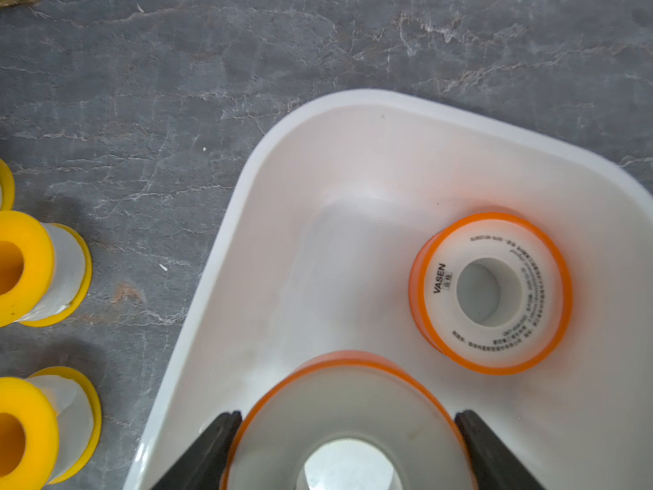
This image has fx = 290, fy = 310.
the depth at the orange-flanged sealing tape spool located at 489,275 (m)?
0.152 meters, roughly.

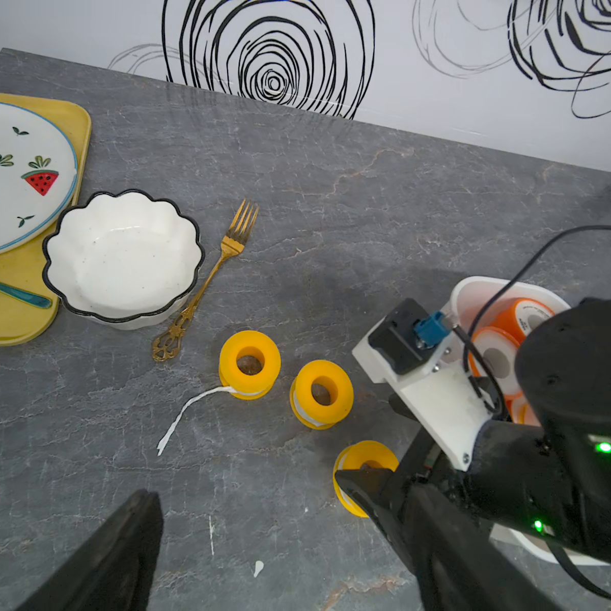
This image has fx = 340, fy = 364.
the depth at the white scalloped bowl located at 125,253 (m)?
0.361 meters, roughly.

